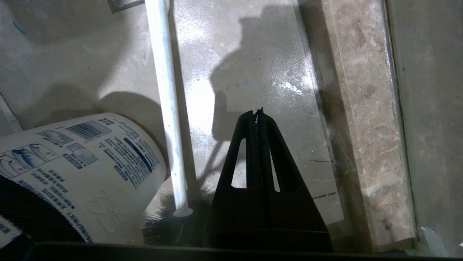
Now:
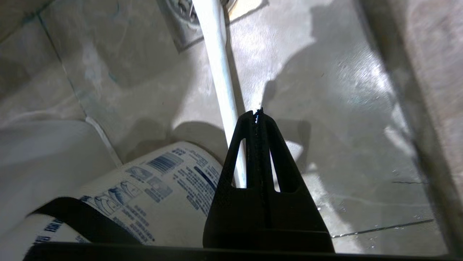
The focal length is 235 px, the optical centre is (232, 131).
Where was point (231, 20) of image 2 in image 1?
out of view
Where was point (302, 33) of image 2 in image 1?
[245, 15]
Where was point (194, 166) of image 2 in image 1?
[123, 138]
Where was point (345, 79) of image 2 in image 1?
[279, 65]
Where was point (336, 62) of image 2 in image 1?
[273, 48]
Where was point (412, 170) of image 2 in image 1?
[325, 151]
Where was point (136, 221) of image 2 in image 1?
[50, 186]
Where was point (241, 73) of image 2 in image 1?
[181, 46]
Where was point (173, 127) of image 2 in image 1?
[100, 96]
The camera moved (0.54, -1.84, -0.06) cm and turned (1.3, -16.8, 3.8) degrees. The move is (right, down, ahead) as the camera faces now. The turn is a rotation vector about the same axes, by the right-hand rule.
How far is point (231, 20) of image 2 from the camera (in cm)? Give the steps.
Match in image 1: out of view, so can't triangulate
Estimated depth: about 23.0 cm
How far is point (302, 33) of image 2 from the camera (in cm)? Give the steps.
Match in image 1: (245, 15)
Lens distortion: small
Corrected for the turn = (245, 15) rotated by (-1.3, 16.8, -3.8) degrees = (309, 12)
Disparity in y = 12 - 33 = -21 px
Pixels from centre = 12 - 131 = -119 px
Depth = (focal length * move down - pixels from centre * move ahead) / disparity = (235 * (-1.84) - (-119) * (-0.06)) / (-21) = (-432.4 - 7.14) / (-21) = -439.54 / (-21) = 20.9 cm
